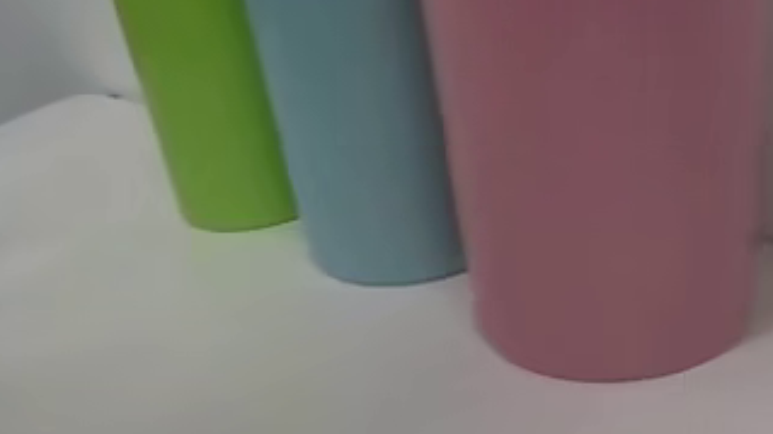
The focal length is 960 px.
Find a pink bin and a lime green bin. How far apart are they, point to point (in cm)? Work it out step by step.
Pink bin: at (602, 83), depth ≈ 40.4 cm
Lime green bin: at (182, 13), depth ≈ 65.5 cm
Gap in the image plane ≈ 23.2 cm
Depth gap = 65.5 − 40.4 = 25.1 cm
Distance = √(gap in the image plane² + depth gap²) = √(23.2² + 25.1²) = 34.2 cm
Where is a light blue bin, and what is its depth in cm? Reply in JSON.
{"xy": [335, 23], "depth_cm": 53.1}
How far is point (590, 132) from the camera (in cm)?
41.7
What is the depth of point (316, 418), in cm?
50.8
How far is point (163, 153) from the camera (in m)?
0.76
